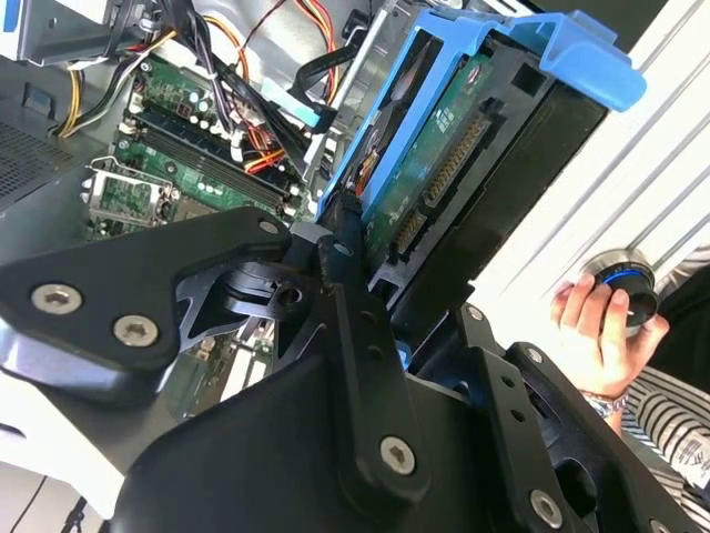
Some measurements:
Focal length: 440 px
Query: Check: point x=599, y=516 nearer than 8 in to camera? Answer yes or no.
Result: Yes.
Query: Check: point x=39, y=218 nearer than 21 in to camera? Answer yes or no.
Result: Yes.
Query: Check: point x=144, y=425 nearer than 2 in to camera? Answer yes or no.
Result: No.
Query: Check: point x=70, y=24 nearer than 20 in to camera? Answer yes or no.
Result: Yes.
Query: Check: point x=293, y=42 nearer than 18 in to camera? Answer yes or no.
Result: Yes.
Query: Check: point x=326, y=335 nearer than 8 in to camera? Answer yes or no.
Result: Yes.
